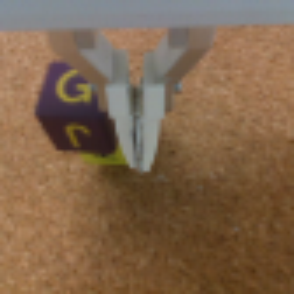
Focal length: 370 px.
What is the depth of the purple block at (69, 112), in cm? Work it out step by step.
Physical span ≈ 4.5 cm
Endpoints: (47, 74), (92, 149)
Apparent span = √((92 − 47)² + (149 − 74)²) = 87 px
Distance = focal length × physical span / apparent span = 370 × 4.5 / 87 = 19.1 cm
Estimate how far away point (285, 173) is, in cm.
23.0
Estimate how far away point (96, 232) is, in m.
0.218
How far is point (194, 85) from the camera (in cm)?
27.1
